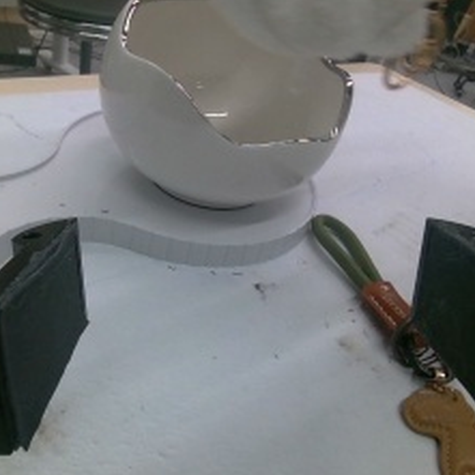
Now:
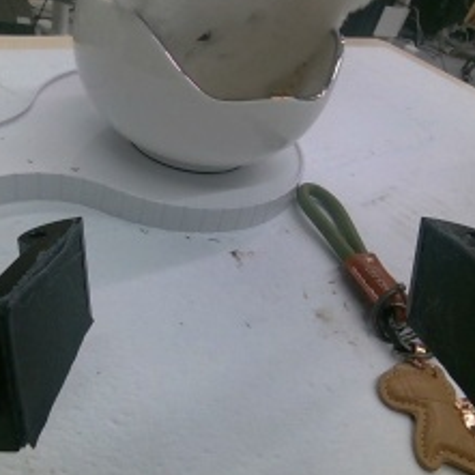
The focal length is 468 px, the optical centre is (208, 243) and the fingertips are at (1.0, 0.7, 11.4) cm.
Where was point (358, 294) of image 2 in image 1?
[377, 322]
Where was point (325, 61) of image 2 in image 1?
[337, 103]
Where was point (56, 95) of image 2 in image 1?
[81, 138]
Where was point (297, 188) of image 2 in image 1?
[312, 219]
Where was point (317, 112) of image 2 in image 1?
[329, 150]
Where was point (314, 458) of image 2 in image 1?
out of view
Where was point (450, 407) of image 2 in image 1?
[472, 429]
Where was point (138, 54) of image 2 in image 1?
[163, 101]
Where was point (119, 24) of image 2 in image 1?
[144, 74]
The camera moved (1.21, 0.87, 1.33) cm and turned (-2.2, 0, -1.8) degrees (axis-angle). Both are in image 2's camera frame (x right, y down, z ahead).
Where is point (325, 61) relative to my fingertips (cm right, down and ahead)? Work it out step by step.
In image 1: (337, 103)
Lens distortion: small
Without the rotation = (337, 103) rotated by (2.2, 0, 1.8) degrees = (343, 87)
Disparity in y = 87 - 61 = 26 px
Pixels from centre = 87 - 243 = -156 px
Depth = (focal length * move down - pixels from centre * move ahead) / disparity = (468 * 0.87 - (-156) * 1.33) / 26 = (407.16 - (-207.48)) / 26 = 614.64 / 26 = 23.6 cm
Right of the camera = (x - centre x) * depth / focal length = (325 - 208) * 23.6 / 468 = 5.9 cm
Down from the camera = (y - centre y) * depth / focal length = (61 - 243) * 23.6 / 468 = -9.2 cm
Offset = (right, down, depth) - fingertips = (5.9, -9.2, 23.6) - (1.0, 0.7, 11.4) = (4.9, -9.9, 12.2) cm
Between the fingers? no
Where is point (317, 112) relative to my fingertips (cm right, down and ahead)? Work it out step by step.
In image 1: (329, 150)
Lens distortion: small
Without the rotation = (329, 150) rotated by (2.2, 0, 1.8) degrees = (333, 135)
Disparity in y = 135 - 112 = 23 px
Pixels from centre = 135 - 243 = -108 px
Depth = (focal length * move down - pixels from centre * move ahead) / disparity = (468 * 0.87 - (-108) * 1.33) / 23 = (407.16 - (-143.64)) / 23 = 550.8 / 23 = 23.9 cm
Right of the camera = (x - centre x) * depth / focal length = (317 - 208) * 23.9 / 468 = 5.6 cm
Down from the camera = (y - centre y) * depth / focal length = (112 - 243) * 23.9 / 468 = -6.7 cm
Offset = (right, down, depth) - fingertips = (5.6, -6.7, 23.9) - (1.0, 0.7, 11.4) = (4.6, -7.4, 12.5) cm
Between the fingers? no
